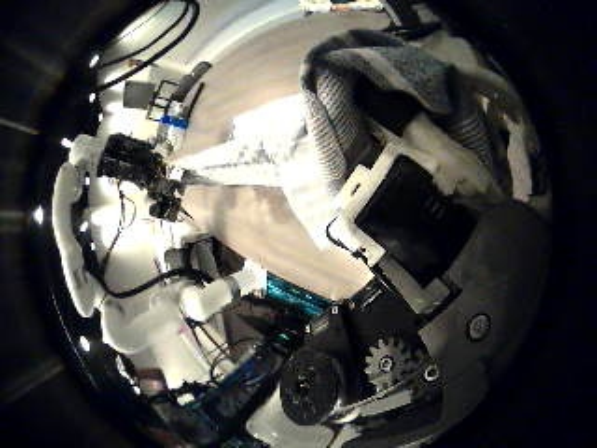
### What's the distance from my viewpoint to pixel column 224, row 258?
A: 36.0 in B: 74.6 in C: 51.8 in
B

### I need the actual distance from pixel column 224, row 258 to pixel column 191, row 196, not the on-screen one.
A: 96.3 in B: 33.6 in C: 56.9 in D: 163.1 in
C

### Is pixel column 247, row 211 or is pixel column 211, row 223 the farther one from the camera?
A: pixel column 211, row 223 B: pixel column 247, row 211
A

### Depth to pixel column 191, row 196, please.
A: 15.3 in B: 27.4 in
B

### Could you check which is nearer to the camera, pixel column 250, row 217 or pixel column 217, row 116?
A: pixel column 250, row 217 B: pixel column 217, row 116
A

